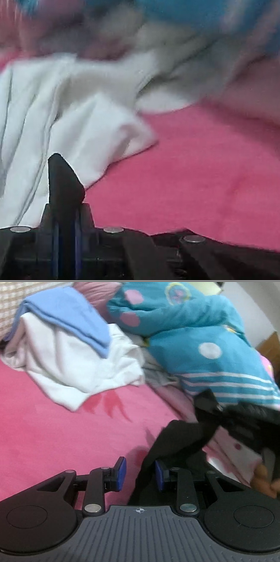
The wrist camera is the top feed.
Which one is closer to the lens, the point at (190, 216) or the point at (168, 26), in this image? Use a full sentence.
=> Checking the point at (190, 216) against the point at (168, 26), the one with less depth is the point at (190, 216).
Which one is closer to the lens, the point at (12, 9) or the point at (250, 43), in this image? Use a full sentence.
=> Checking the point at (12, 9) against the point at (250, 43), the one with less depth is the point at (250, 43).
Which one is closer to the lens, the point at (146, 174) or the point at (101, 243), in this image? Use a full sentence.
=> Checking the point at (146, 174) against the point at (101, 243), the one with less depth is the point at (101, 243).
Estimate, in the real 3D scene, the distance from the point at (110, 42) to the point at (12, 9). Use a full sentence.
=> The actual distance between the point at (110, 42) and the point at (12, 9) is close to 20.4 centimeters.
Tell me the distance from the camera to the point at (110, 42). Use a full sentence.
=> The camera is separated from the point at (110, 42) by 45.1 centimeters.
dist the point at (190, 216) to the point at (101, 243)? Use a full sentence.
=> The point at (101, 243) lies at a distance from the point at (190, 216) of about 15.2 centimeters.
